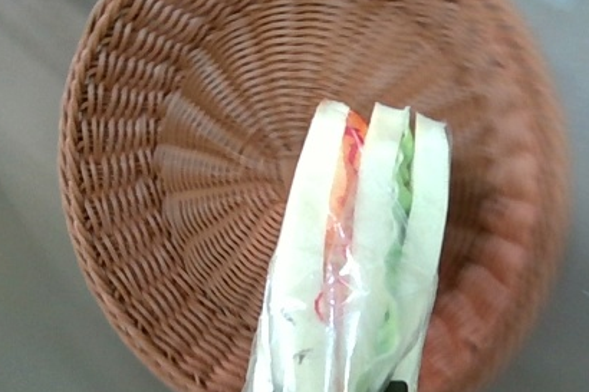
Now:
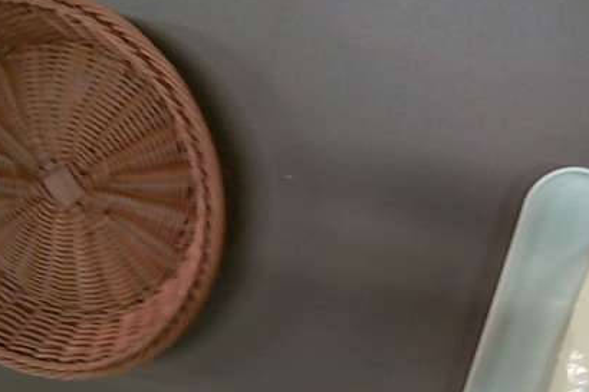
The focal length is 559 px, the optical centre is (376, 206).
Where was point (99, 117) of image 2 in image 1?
hidden
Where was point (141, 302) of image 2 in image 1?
hidden
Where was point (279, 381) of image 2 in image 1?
out of view
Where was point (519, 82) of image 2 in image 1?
out of view
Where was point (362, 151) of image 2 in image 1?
out of view
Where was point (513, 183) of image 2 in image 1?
out of view
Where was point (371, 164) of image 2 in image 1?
out of view
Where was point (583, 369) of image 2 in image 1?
out of view
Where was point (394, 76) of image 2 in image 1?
out of view
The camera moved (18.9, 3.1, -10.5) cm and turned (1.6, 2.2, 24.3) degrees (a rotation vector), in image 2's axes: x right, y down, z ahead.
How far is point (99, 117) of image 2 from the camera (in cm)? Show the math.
Same point in image 1: hidden, so can't triangulate
Depth ≈ 42.8 cm
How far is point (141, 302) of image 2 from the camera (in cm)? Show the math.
Same point in image 1: hidden, so can't triangulate
Depth ≈ 44.9 cm
